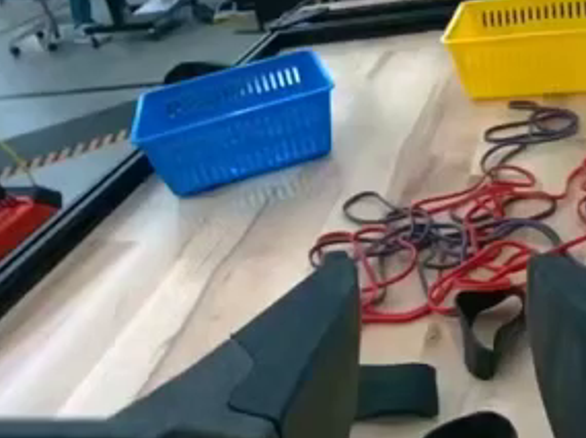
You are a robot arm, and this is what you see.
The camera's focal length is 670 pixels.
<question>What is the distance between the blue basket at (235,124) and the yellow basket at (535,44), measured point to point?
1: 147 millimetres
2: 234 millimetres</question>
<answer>2</answer>
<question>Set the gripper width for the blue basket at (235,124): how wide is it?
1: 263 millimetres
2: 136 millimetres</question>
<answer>2</answer>
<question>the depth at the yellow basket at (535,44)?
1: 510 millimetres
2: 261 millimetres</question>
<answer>1</answer>
